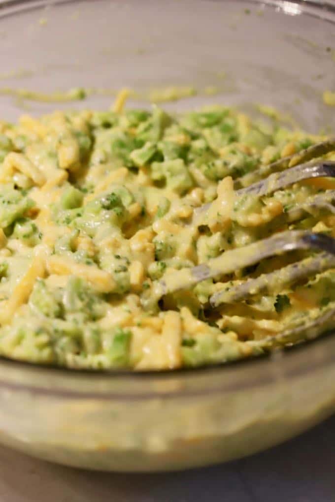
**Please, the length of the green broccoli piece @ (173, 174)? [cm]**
1.8 cm.

